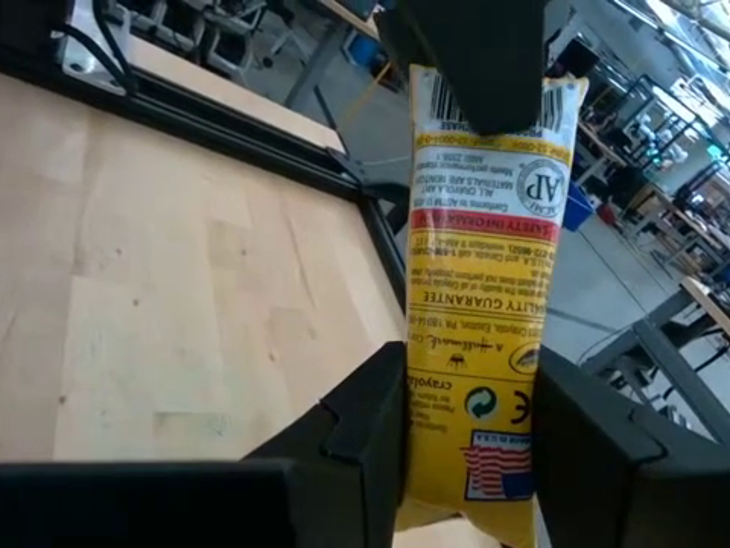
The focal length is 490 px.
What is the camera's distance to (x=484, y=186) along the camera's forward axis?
0.084m

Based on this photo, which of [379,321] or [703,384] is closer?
[379,321]

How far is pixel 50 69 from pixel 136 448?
0.341 m

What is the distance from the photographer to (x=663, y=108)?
16.481 ft

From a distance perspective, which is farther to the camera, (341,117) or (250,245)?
(341,117)

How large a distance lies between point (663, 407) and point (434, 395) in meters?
2.933

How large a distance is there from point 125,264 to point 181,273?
3.9 centimetres

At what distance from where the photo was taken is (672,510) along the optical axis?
4.7 cm

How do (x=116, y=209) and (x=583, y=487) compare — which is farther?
(x=116, y=209)

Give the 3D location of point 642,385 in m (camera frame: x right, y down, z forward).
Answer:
(1.482, 0.598, 2.467)

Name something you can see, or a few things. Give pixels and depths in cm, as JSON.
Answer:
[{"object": "small yellow crayon box", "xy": [478, 288], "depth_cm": 8.5}]

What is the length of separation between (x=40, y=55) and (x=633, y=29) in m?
6.146

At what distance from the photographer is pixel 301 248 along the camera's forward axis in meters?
0.495

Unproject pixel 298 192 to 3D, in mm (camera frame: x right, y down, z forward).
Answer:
(-74, -93, 570)

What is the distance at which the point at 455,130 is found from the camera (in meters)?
0.085

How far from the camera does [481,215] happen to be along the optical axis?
85mm

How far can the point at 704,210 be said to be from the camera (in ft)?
16.037

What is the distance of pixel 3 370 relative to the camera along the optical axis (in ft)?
0.875
